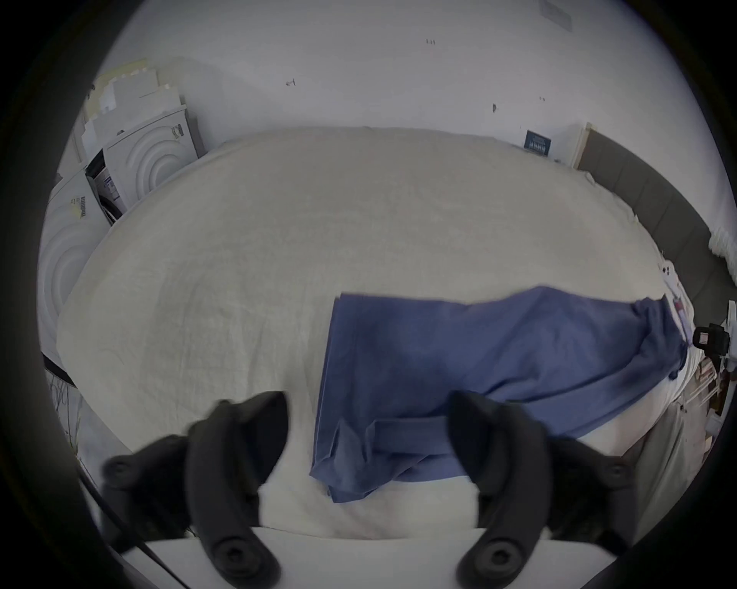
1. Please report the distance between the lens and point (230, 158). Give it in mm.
557 mm
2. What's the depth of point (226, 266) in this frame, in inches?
9.2 in
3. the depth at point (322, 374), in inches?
6.3 in
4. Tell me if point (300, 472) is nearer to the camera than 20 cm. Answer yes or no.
Yes
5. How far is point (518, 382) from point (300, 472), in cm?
18.9 cm
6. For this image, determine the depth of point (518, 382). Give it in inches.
5.9 in
